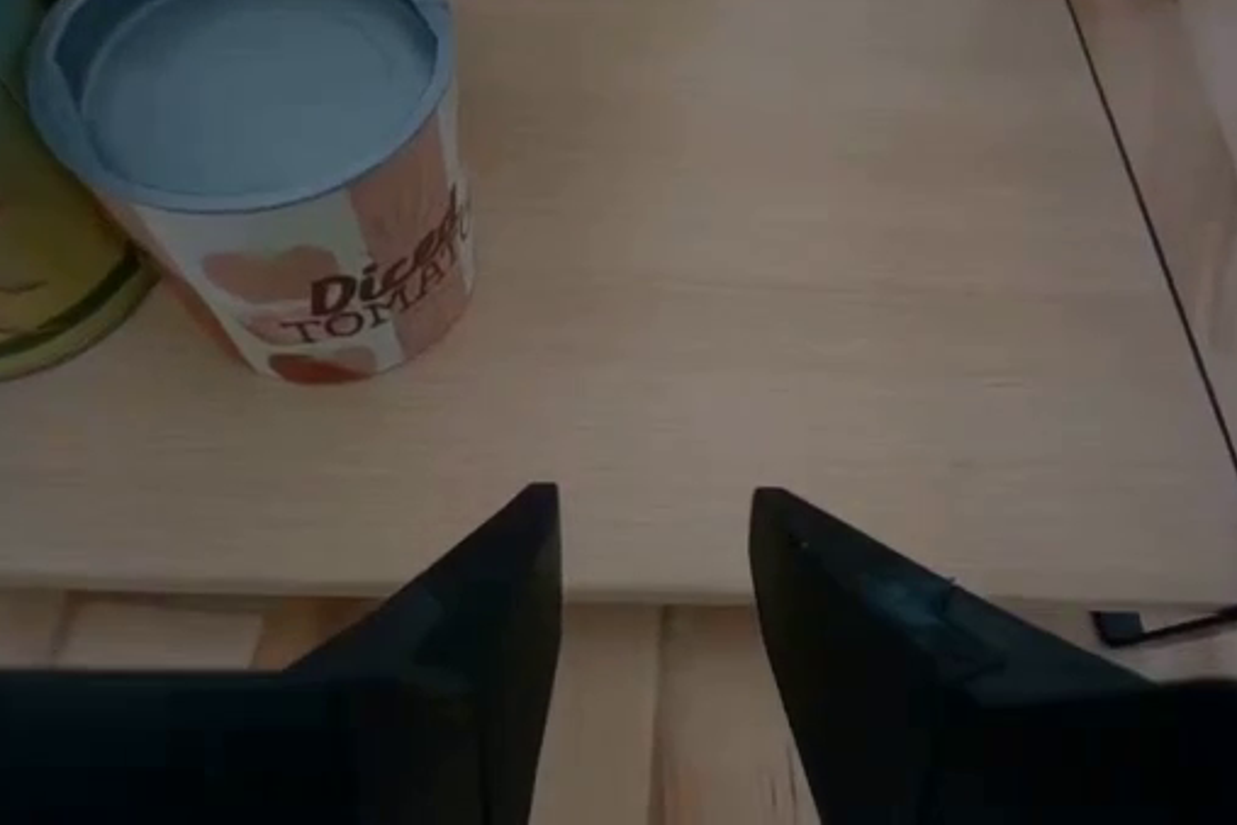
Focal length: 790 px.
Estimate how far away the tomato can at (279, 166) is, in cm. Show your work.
Real size ≈ 6.0 cm
Edge pixels: (69, 166), (461, 166)
Size in pixels = 461 - 69 = 392 px
Distance from the camera = focal length · real size / size in pixels = 790 · 6.0 / 392 = 12.1 cm
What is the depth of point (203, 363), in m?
0.166
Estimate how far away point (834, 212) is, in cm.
19.2
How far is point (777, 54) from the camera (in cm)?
21.5
